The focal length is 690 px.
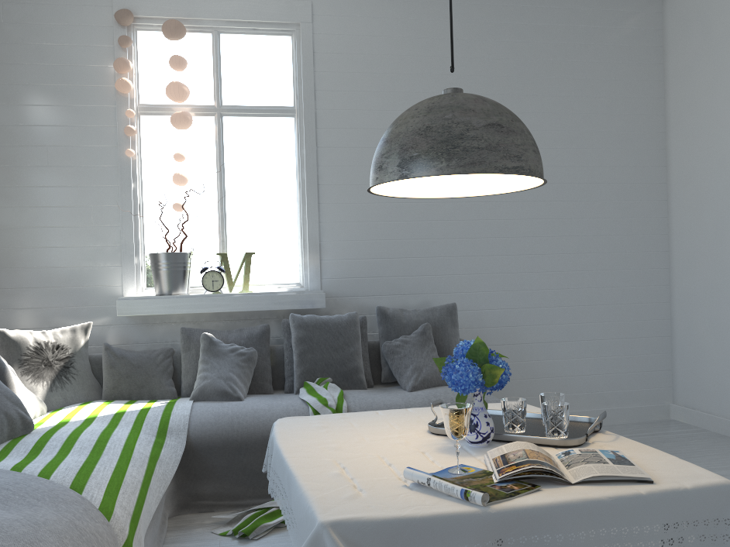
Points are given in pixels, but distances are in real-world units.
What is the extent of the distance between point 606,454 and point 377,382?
3064 millimetres

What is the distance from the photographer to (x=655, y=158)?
5.95 meters

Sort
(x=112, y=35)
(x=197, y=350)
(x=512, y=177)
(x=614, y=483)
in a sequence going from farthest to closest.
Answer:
1. (x=112, y=35)
2. (x=197, y=350)
3. (x=512, y=177)
4. (x=614, y=483)

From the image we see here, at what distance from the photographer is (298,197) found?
17.9ft

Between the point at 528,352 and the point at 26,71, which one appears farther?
the point at 528,352

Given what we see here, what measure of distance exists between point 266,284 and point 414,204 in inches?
53.0

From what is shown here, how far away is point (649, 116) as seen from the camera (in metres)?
5.94

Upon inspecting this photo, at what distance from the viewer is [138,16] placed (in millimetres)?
5209

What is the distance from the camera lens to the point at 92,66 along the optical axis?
515 centimetres

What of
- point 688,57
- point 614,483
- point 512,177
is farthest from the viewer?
point 688,57

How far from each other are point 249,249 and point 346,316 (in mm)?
1033

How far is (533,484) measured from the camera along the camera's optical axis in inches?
71.5

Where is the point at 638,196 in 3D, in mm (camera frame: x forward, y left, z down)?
(5917, -2364, -665)

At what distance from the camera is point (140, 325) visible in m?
5.17

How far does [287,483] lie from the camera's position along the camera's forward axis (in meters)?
2.14

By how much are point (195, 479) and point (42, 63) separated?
3.27 meters

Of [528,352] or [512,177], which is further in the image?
[528,352]

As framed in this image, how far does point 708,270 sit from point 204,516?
4.21m

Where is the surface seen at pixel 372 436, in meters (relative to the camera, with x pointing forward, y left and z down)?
(2.50, -0.03, 0.60)

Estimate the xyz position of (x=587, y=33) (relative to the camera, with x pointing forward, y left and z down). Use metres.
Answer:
(5.85, -1.88, -2.03)

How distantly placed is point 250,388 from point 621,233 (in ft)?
11.1

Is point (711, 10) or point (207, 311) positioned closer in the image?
point (207, 311)

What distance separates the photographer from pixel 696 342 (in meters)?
5.61
